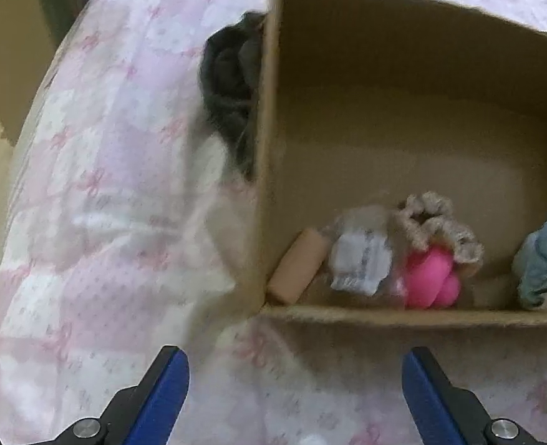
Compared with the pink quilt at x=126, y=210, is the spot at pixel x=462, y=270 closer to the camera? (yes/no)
Yes.
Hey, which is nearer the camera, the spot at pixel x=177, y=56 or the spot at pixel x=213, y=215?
The spot at pixel x=213, y=215.
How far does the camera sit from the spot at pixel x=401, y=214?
Roughly 22.4 cm.
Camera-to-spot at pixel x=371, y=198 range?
Roughly 26.3 cm.
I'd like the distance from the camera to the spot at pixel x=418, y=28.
Roughly 21.0 cm.
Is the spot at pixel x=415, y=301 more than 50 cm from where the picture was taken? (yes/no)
No.
